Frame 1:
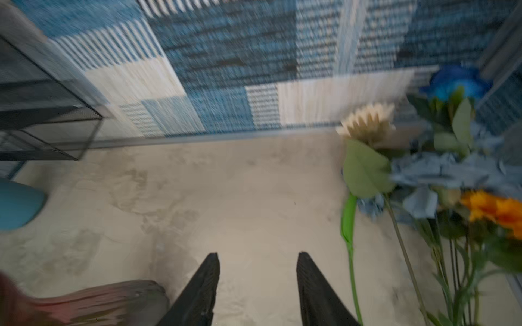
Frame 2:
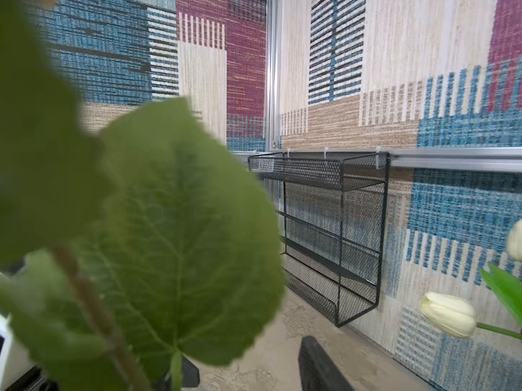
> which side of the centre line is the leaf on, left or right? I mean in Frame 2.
right
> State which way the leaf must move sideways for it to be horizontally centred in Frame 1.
left
